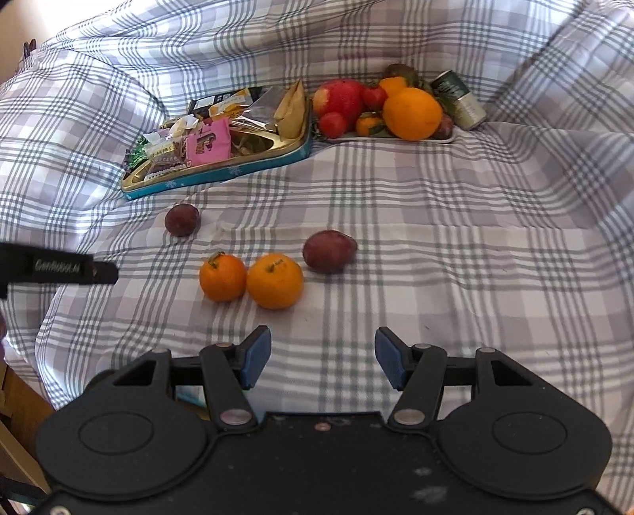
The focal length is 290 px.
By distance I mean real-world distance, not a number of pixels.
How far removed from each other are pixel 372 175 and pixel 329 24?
0.255 metres

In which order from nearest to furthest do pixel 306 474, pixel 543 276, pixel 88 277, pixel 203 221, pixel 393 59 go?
pixel 306 474
pixel 88 277
pixel 543 276
pixel 203 221
pixel 393 59

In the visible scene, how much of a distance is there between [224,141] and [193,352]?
272 millimetres

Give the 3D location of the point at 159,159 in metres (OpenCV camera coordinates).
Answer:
(-0.224, -0.136, 0.340)

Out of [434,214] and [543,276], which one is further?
[434,214]

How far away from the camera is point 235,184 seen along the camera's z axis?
33.1 cm

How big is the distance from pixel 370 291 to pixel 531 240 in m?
0.170

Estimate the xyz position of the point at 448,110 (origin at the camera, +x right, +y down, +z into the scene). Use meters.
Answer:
(0.188, -0.226, 0.381)

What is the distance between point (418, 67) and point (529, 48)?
187 mm

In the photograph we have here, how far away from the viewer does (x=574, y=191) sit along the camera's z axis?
232 mm

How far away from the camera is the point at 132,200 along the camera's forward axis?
1.191 feet

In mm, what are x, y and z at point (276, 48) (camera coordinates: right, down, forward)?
(-80, -355, 401)

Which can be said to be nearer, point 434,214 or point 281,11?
point 434,214

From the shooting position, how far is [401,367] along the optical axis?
0.089 meters

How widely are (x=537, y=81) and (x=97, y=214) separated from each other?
678 millimetres

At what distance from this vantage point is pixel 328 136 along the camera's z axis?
0.352m

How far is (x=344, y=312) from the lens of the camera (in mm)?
228

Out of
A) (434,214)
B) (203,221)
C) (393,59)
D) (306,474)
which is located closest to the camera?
(306,474)

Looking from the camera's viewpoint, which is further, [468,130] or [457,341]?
[468,130]

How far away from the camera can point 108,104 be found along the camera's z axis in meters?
0.372

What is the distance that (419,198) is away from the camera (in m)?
0.291

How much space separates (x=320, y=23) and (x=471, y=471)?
0.468 meters

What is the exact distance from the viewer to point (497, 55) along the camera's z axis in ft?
0.998
